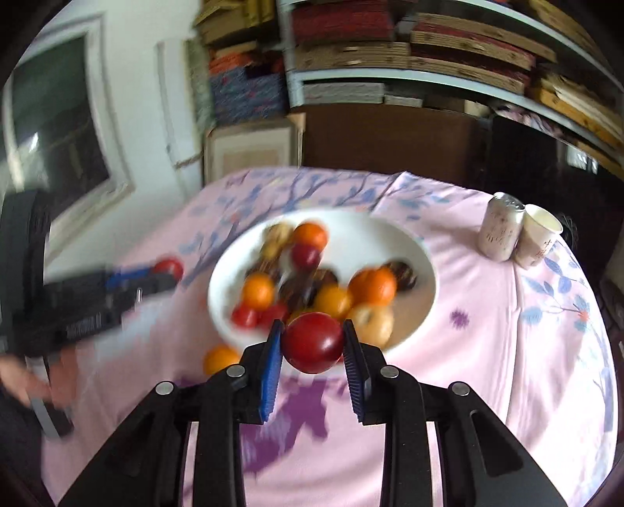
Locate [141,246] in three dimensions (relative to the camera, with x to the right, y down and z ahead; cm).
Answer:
(-33.7, -3.8, 38.1)

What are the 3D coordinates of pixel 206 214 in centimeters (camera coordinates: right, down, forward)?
(-22.1, -10.6, 44.9)

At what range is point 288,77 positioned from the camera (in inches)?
35.19

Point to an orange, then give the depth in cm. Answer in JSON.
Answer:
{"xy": [220, 360], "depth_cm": 18.5}

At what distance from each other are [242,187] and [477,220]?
0.506 m

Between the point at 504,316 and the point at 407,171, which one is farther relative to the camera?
the point at 407,171

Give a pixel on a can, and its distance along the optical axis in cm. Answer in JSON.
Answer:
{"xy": [501, 226], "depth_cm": 25.1}

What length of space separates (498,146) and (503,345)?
2.910 feet

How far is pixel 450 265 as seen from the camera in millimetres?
287

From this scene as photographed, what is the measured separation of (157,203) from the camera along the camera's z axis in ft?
3.646

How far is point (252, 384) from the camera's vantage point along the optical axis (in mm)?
73

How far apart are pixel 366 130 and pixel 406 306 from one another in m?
0.959

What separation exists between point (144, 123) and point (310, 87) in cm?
88.4

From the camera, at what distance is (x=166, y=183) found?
1125 mm

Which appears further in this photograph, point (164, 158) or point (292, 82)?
point (164, 158)

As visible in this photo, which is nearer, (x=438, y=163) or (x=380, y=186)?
(x=380, y=186)

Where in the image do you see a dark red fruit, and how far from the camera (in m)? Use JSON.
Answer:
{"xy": [313, 342], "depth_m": 0.101}

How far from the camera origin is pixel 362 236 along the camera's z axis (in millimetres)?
327

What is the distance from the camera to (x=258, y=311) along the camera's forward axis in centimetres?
22.2

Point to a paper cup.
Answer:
[538, 236]

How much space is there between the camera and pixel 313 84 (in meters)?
0.916
